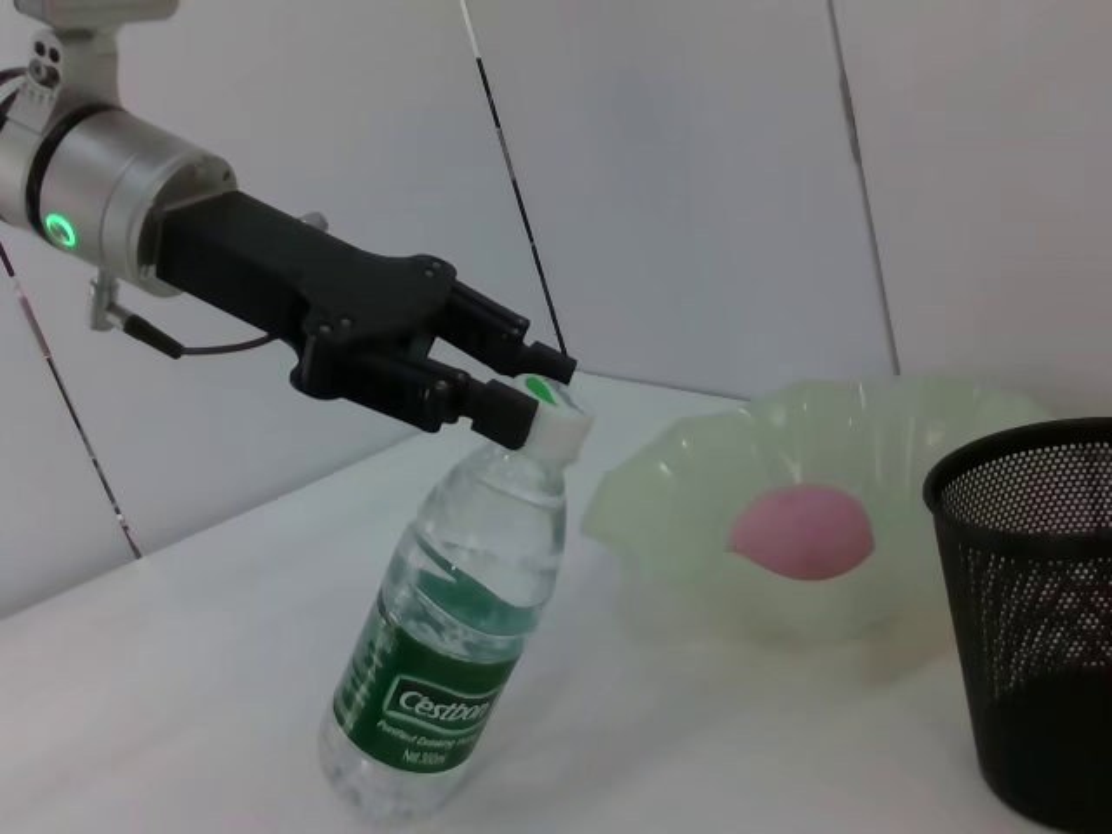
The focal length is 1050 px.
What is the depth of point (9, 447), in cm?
79.1
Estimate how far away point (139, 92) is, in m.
0.786
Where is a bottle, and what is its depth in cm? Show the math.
Pixel: (469, 582)
Opposite edges: (387, 568), (531, 633)
Size in pixels = √((531 - 387)² + (633 - 568)²) = 158 px
Physical size ≈ 5.7 cm
Distance from the camera = focal length · physical size / size in pixels = 1050 · 5.7 / 158 = 37.9 cm
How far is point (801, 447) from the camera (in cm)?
57.8
